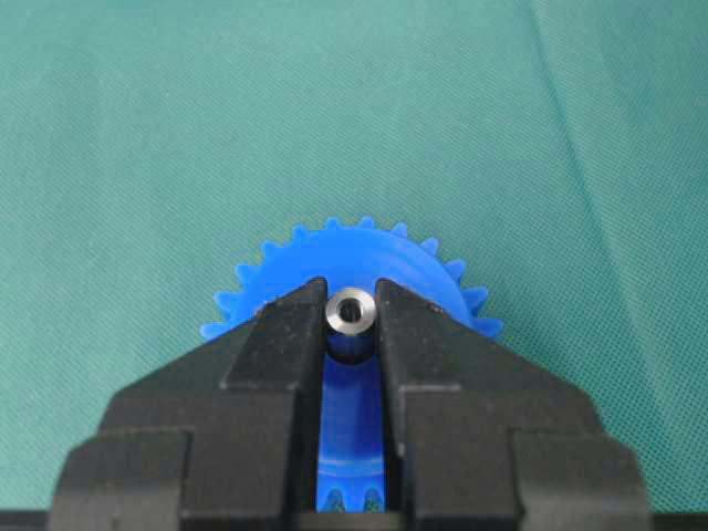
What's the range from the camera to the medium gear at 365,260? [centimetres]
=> 17.5 cm
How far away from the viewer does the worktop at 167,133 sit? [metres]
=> 0.243 m
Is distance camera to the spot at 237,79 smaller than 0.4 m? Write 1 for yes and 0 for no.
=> 1
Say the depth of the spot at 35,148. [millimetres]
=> 241 mm
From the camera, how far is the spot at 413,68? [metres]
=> 0.252 m
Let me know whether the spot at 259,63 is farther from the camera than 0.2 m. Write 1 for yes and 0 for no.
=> 1
